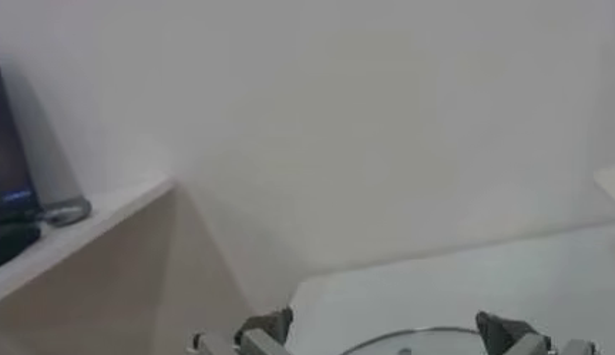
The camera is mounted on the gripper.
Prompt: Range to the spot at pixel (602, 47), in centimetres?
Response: Roughly 54.2 cm.

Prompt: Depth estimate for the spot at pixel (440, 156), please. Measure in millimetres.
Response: Roughly 634 mm.

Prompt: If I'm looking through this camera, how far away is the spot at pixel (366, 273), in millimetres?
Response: Maybe 675 mm.

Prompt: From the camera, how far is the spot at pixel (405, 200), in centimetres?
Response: I'd say 66.3 cm.

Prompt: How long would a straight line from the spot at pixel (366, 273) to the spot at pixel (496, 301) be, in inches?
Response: Around 8.4 in, point to point.

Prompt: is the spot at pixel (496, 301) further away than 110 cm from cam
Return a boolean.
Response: false

